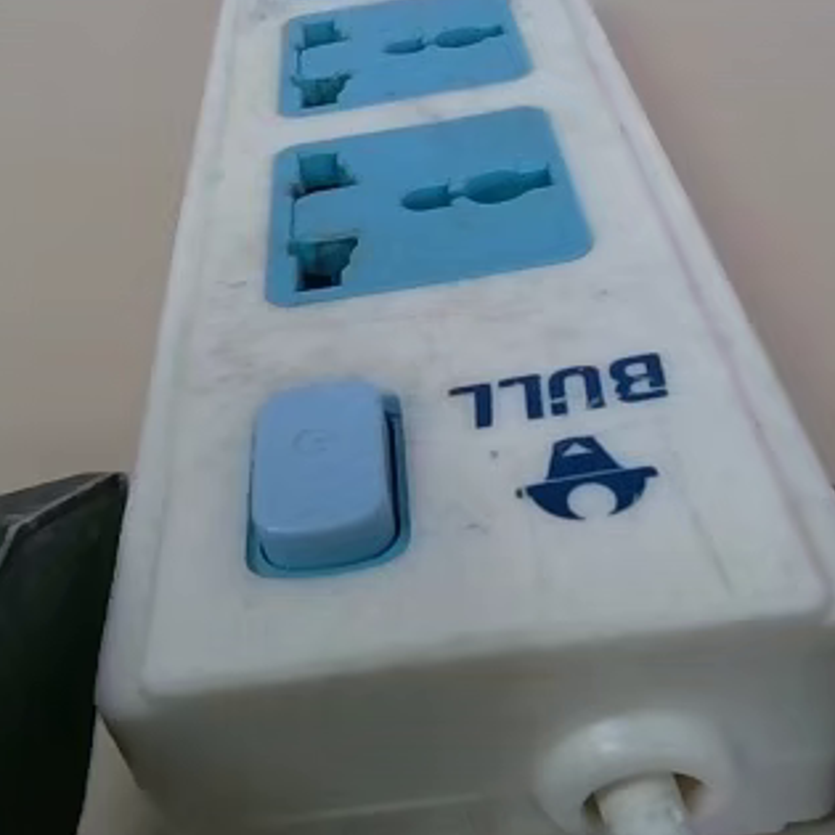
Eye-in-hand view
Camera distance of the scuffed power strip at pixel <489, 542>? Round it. 8 centimeters
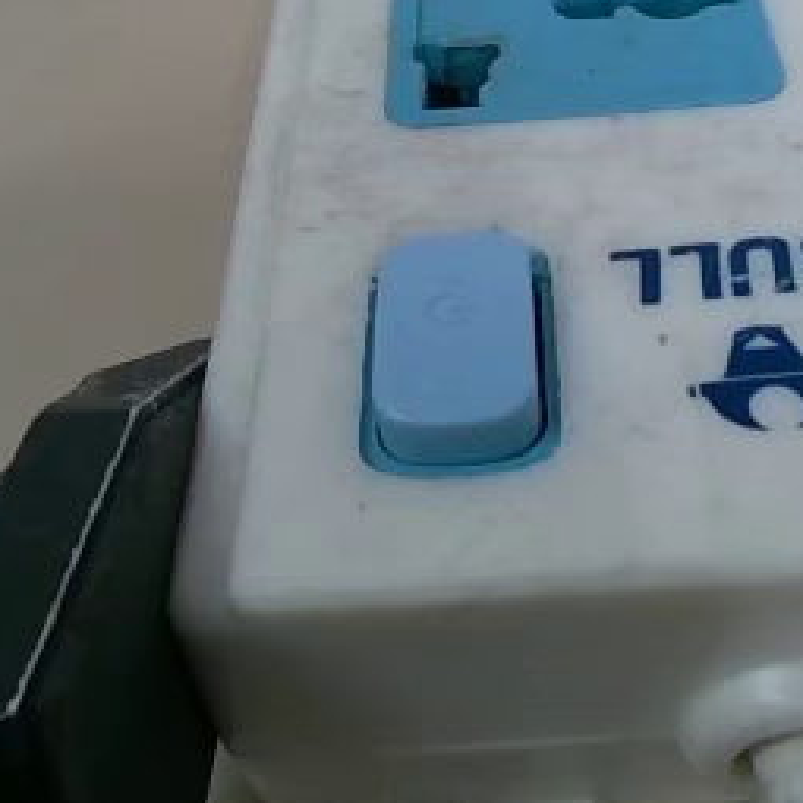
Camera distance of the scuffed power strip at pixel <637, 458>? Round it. 8 centimeters
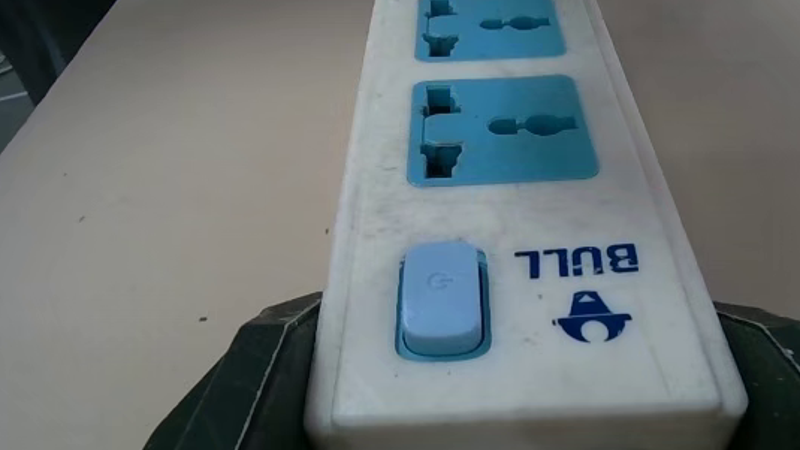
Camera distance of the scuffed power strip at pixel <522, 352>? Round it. 7 centimeters
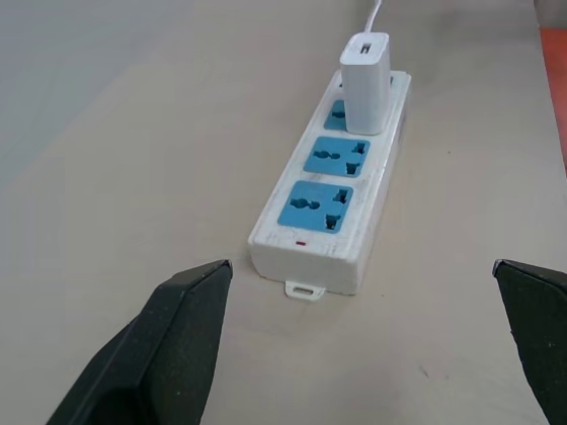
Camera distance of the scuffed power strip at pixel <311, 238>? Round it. 19 centimeters
